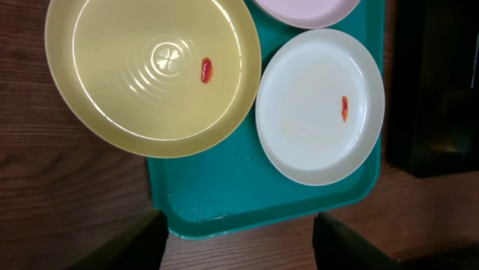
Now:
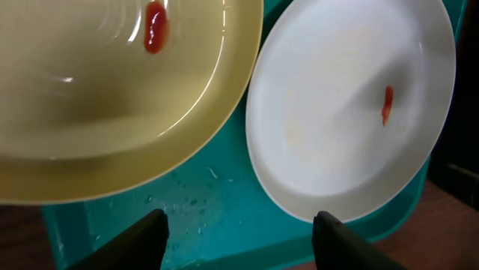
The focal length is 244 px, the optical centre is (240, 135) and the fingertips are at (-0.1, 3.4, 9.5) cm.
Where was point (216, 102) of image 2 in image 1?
[238, 108]
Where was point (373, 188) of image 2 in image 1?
[343, 164]
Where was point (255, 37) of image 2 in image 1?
[257, 72]
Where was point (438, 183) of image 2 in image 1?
[390, 162]
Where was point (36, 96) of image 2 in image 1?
[153, 109]
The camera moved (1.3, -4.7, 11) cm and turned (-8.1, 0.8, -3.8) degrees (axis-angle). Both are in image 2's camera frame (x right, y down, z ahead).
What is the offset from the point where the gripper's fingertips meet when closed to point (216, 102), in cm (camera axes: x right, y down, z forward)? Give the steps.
Same point in image 1: (238, 108)
Lens distortion: small
Without the rotation = (238, 108) rotated by (8.1, -0.8, 3.8) degrees = (237, 72)
Disparity in y = 72 - 102 = -30 px
Pixels from centre = 72 - 135 = -63 px
Depth = (focal length * move down - pixels from centre * move ahead) / disparity = (244 * (-4.7) - (-63) * 11) / (-30) = (-1146.8 - (-693)) / (-30) = -453.8 / (-30) = 15.1 cm
Right of the camera = (x - centre x) * depth / focal length = (216 - 240) * 15.1 / 244 = -1.5 cm
Down from the camera = (y - centre y) * depth / focal length = (102 - 135) * 15.1 / 244 = -2.0 cm
From the fingertips = (right, down, depth) - fingertips = (-1.5, -2.0, 15.1) - (-0.1, 3.4, 9.5) = (-1.4, -5.4, 5.6) cm
Between the fingers? no
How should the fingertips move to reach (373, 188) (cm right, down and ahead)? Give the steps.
Same point in image 1: (343, 164)
Lens distortion: small
Without the rotation = (343, 164) rotated by (8.1, -0.8, 3.8) degrees = (337, 136)
Disparity in y = 136 - 188 = -52 px
Pixels from centre = 136 - 135 = 1 px
Depth = (focal length * move down - pixels from centre * move ahead) / disparity = (244 * (-4.7) - 1 * 11) / (-52) = (-1146.8 - 11) / (-52) = -1157.8 / (-52) = 22.3 cm
Right of the camera: about 12.3 cm
Down from the camera: about 4.9 cm
From the fingertips = (right, down, depth) - fingertips = (12.3, 4.9, 22.3) - (-0.1, 3.4, 9.5) = (12.4, 1.5, 12.8) cm
Between the fingers? no
